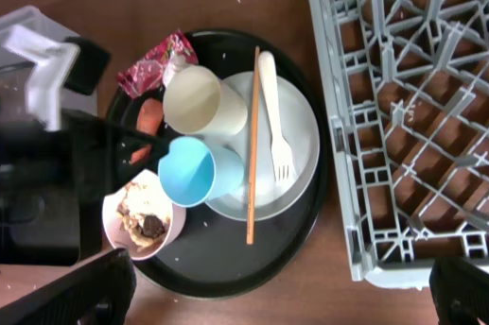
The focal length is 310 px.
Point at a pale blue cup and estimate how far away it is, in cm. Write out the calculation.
Pixel: (201, 170)
Edges: (161, 181), (235, 153)
Apparent span = √((235 - 161)² + (181 - 153)²) = 79 px
Real span ≈ 9.3 cm
Distance = focal length × real span / apparent span = 310 × 9.3 / 79 = 36.5 cm
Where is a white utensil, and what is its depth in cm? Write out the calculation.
Pixel: (279, 146)
Edges: (267, 51), (285, 179)
Apparent span = √((285 - 267)² + (179 - 51)²) = 129 px
Real span ≈ 15.9 cm
Distance = focal length × real span / apparent span = 310 × 15.9 / 129 = 38.2 cm
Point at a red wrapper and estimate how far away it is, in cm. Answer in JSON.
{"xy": [139, 79], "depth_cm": 46.3}
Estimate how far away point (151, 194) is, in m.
0.422
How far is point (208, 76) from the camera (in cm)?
33.9
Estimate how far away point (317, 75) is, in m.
0.383
